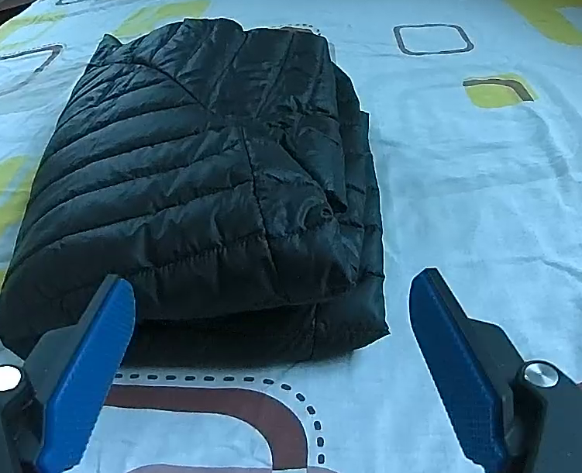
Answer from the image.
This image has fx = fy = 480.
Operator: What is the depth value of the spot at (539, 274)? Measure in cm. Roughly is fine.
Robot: Its depth is about 33 cm.
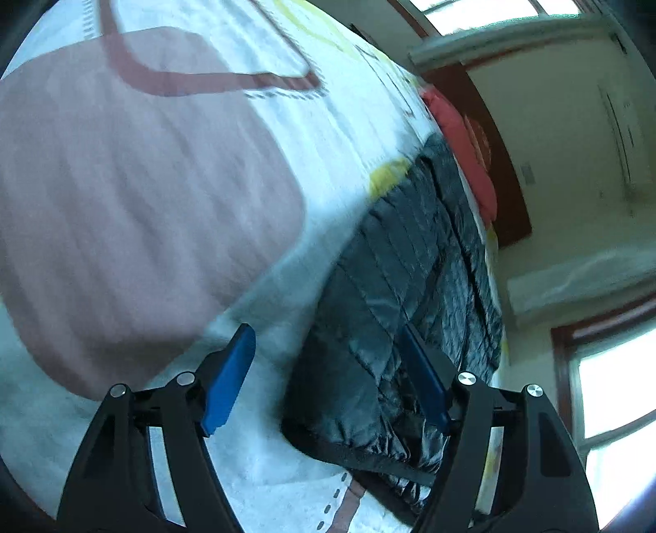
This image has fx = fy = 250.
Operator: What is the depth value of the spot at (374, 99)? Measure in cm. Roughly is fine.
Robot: Its depth is about 35 cm.
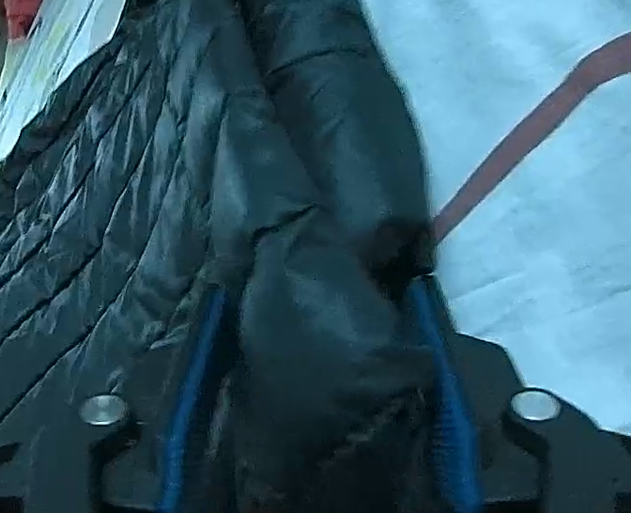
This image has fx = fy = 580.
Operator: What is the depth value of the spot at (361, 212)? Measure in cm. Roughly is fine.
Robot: Its depth is about 13 cm.
